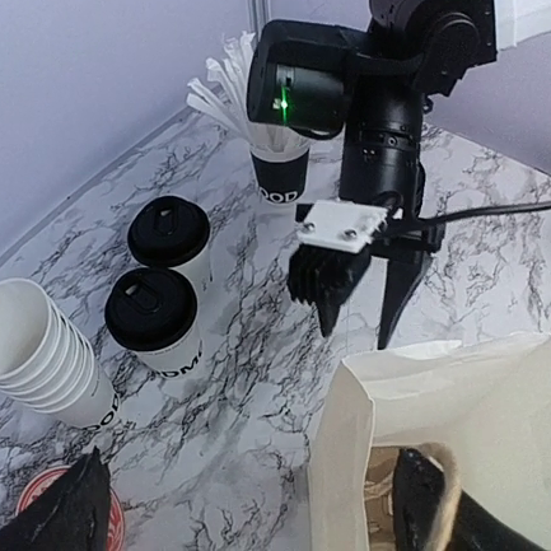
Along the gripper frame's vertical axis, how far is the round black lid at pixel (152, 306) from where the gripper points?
115 mm down
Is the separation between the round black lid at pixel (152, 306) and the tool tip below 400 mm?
yes
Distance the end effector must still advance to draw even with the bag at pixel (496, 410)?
roughly 98 mm
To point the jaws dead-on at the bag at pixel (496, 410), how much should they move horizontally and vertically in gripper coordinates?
151 mm to the right; 90 mm down
